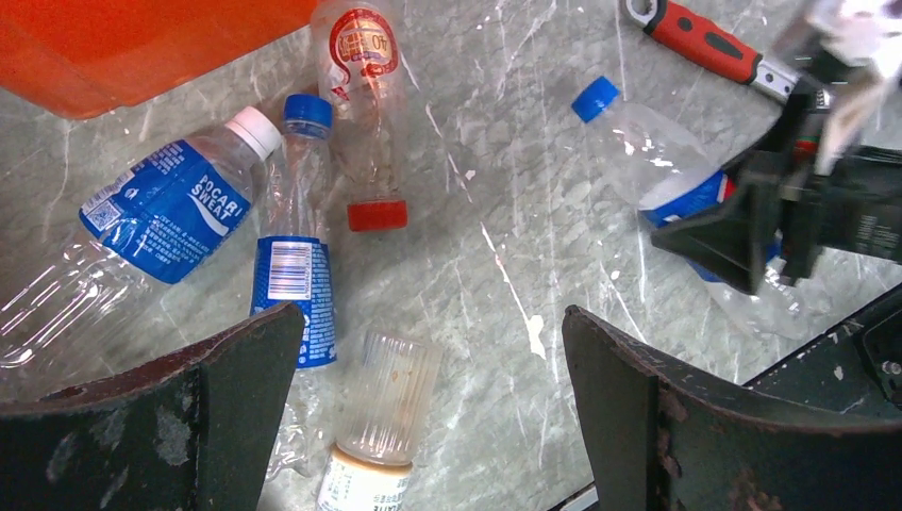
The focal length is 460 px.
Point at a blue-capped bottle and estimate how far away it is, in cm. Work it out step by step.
Location: (293, 279)
Opposite edges: (253, 286), (329, 285)
Size in the image = sqrt((329 - 253)**2 + (286 - 285)**2) = 76 px
Actual size ~ 4.3 cm
Depth = focal length * actual size / size in the image = 460 * 4.3 / 76 = 26.0 cm
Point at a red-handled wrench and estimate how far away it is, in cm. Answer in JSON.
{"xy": [684, 31], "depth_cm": 39.0}
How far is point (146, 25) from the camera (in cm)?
25.3
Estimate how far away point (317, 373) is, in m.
0.313
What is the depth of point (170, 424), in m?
0.080
